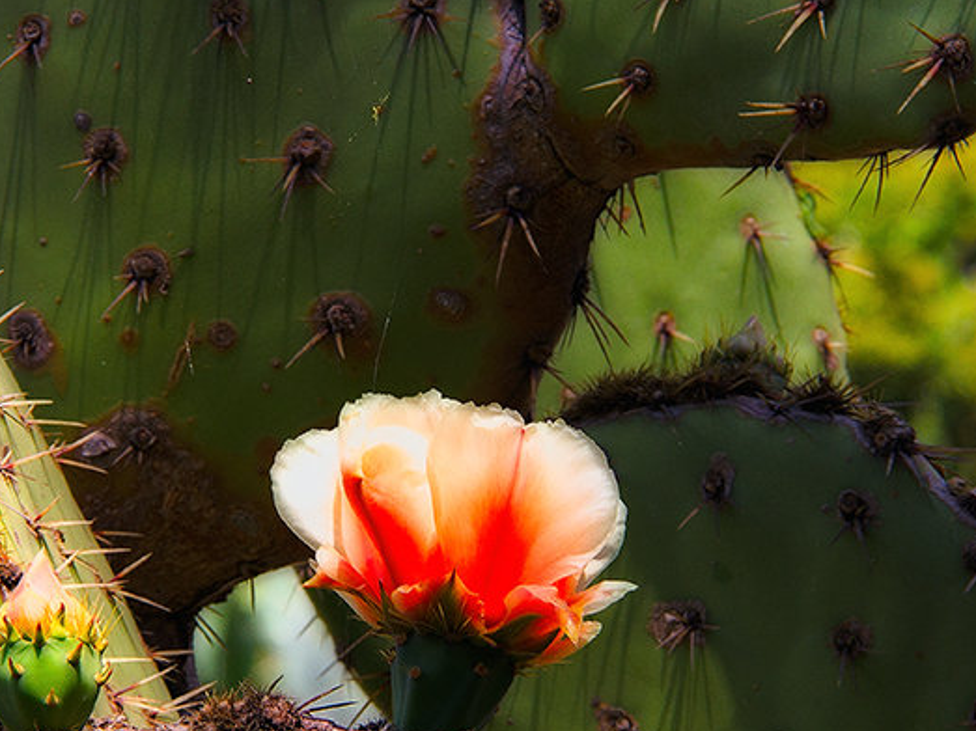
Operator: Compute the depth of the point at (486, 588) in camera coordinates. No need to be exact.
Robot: about 18 in
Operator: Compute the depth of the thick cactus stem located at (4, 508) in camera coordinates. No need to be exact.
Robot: about 21 in
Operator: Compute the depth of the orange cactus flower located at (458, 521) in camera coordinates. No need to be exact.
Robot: about 18 in
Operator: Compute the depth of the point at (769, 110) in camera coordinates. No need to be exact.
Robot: about 22 in
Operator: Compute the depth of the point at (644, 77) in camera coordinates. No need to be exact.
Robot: about 23 in
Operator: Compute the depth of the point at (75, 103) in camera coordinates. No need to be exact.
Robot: about 25 in
